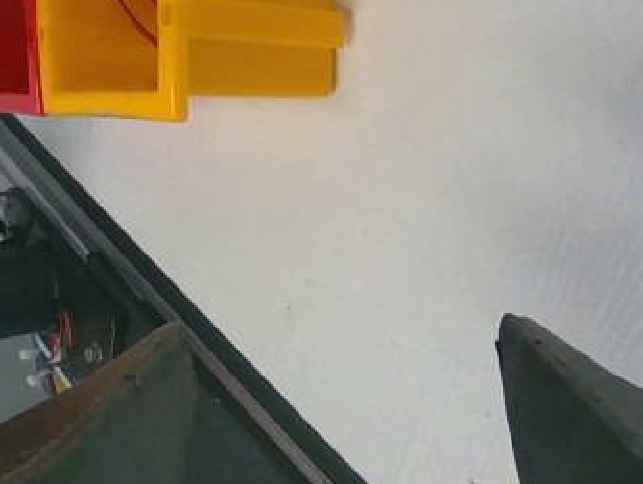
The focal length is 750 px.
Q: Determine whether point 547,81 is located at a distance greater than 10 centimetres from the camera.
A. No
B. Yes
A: B.
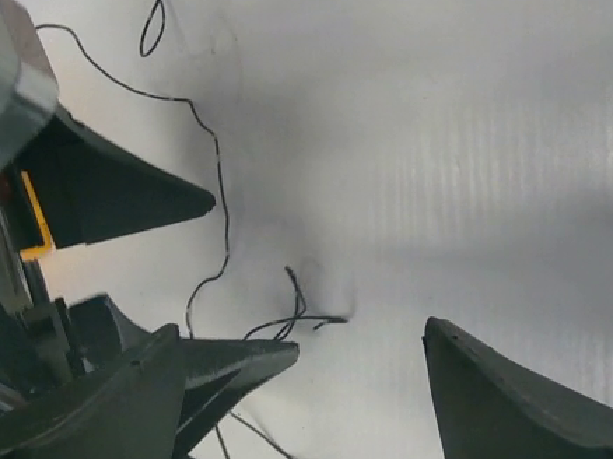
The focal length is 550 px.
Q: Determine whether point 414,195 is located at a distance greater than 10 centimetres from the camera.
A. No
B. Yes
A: B.
